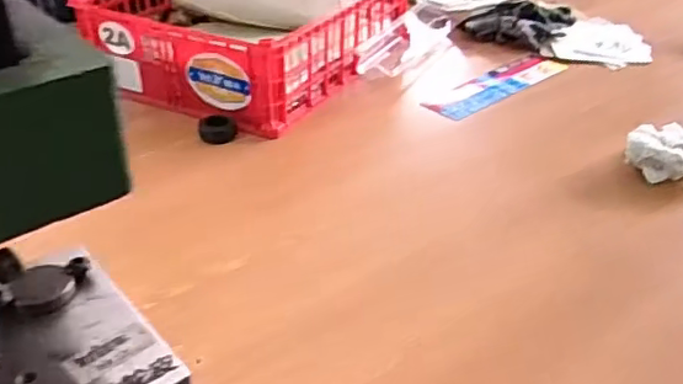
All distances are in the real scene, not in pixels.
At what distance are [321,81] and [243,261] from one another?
401 millimetres

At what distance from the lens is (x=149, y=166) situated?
0.808 metres

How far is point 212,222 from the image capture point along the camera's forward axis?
0.754m

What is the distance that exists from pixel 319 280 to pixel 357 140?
0.307 meters

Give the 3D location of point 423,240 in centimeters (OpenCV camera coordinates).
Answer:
(9.0, 5.3, 76.8)

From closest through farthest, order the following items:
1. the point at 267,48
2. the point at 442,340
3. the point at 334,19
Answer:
the point at 442,340 → the point at 267,48 → the point at 334,19

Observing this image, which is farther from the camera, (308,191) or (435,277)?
(308,191)

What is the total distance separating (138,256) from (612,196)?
543 millimetres

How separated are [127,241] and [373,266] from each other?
0.246m

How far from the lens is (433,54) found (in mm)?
1197

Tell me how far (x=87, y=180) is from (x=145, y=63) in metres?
0.875

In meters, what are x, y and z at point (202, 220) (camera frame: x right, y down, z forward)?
(-0.147, 0.031, 0.752)

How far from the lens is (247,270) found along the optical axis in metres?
0.708

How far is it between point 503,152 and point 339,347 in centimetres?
41.7

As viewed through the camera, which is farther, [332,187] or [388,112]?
[388,112]

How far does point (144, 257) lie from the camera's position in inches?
27.22

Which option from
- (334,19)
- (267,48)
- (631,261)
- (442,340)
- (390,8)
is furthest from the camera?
(390,8)

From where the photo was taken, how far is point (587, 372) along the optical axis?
61.4cm

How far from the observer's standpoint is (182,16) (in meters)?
1.180

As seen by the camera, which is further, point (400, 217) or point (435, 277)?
point (400, 217)

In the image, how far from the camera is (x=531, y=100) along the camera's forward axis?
1.033 metres

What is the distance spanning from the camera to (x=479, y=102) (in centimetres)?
103.3

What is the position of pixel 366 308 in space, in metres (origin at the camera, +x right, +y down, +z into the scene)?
(0.024, 0.112, 0.677)
